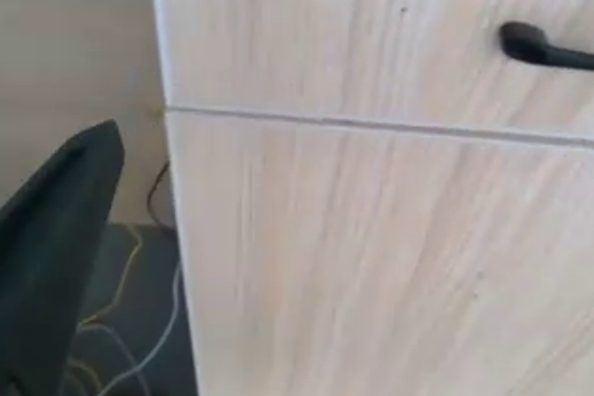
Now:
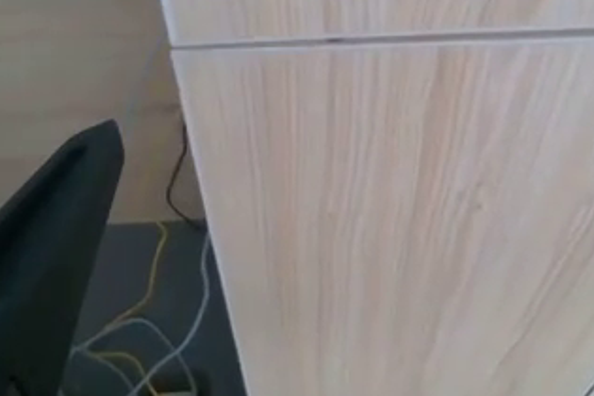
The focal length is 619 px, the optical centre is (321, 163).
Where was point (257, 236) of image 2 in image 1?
[236, 296]
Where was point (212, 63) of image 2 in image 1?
[209, 127]
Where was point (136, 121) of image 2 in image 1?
[131, 120]
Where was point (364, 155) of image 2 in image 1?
[364, 234]
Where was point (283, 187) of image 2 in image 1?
[272, 254]
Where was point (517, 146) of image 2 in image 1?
[529, 245]
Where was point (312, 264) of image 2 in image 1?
[291, 328]
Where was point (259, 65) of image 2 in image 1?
[262, 135]
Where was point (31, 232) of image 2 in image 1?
on the gripper
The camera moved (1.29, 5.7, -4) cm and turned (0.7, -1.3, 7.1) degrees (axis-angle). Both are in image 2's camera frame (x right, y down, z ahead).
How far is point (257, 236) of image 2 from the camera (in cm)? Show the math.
In image 1: (236, 296)
Lens distortion: small
Without the rotation = (236, 296) rotated by (-0.7, 1.3, -7.1) degrees = (268, 312)
Parallax in y = 312 - 236 = 76 px
Pixels from centre = 312 - 163 = 149 px
Depth = (focal length * move down - pixels from centre * move ahead) / parallax = (619 * 5.7 - 149 * (-4)) / 76 = (3528.3 - (-596)) / 76 = 4124.3 / 76 = 54.3 cm
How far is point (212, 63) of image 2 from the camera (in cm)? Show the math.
In image 1: (209, 127)
Lens distortion: small
Without the rotation = (209, 127) rotated by (-0.7, 1.3, -7.1) degrees = (220, 148)
Parallax in y = 148 - 63 = 85 px
Pixels from centre = 148 - 163 = -15 px
Depth = (focal length * move down - pixels from centre * move ahead) / parallax = (619 * 5.7 - (-15) * (-4)) / 85 = (3528.3 - 60) / 85 = 3468.3 / 85 = 40.8 cm
